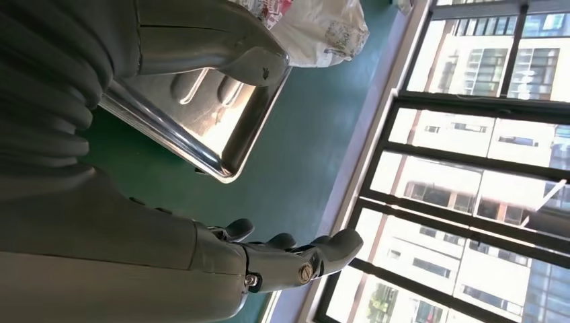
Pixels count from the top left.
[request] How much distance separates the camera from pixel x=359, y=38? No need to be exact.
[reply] 31 centimetres.
